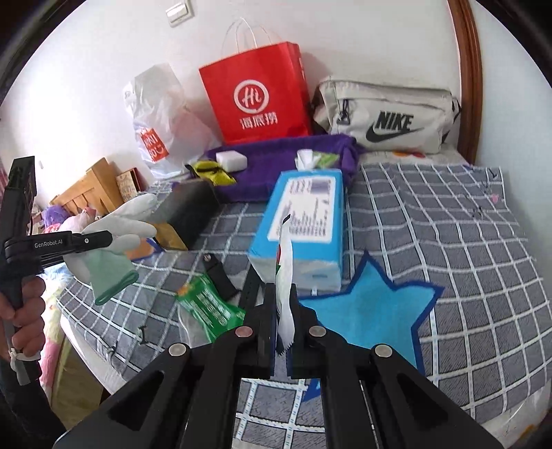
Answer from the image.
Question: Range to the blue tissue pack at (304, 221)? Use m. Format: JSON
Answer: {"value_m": 0.223}

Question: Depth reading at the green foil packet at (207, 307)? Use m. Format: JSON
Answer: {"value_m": 0.202}

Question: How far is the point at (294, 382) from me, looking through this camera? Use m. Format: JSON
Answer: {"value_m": 0.158}

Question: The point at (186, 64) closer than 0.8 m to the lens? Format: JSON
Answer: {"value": true}

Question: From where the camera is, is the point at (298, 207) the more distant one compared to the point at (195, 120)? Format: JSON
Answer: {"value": false}

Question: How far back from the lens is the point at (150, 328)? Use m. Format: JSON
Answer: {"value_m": 0.223}

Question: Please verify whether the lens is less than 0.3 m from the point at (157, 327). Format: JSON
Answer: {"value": true}

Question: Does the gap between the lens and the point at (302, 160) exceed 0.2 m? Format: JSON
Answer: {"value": true}

